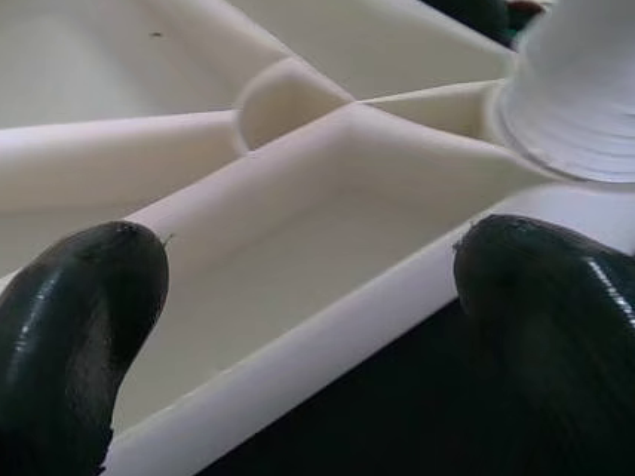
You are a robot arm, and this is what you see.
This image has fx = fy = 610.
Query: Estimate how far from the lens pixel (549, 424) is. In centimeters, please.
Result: Approximately 7.8 cm
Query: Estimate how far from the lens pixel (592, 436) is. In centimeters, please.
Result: Approximately 6.9 cm
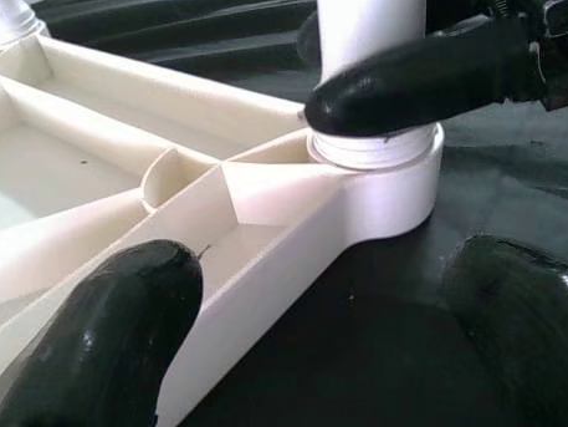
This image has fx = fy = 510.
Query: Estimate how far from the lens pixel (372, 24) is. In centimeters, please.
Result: Approximately 17.1 cm
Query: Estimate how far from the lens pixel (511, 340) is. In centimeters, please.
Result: Approximately 7.6 cm
